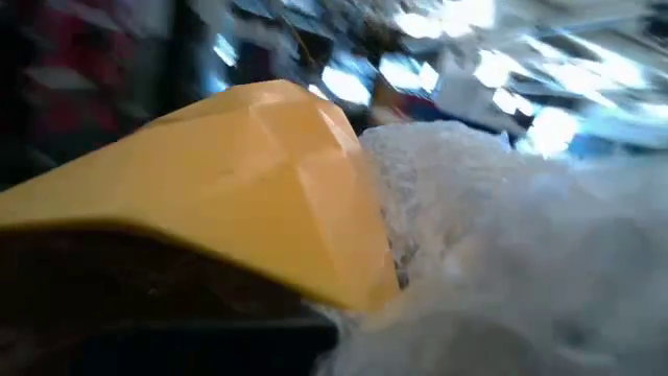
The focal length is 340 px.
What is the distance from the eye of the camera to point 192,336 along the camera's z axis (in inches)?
1.35

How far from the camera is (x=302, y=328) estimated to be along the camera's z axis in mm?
34

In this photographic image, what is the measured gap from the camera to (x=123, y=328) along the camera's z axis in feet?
0.110
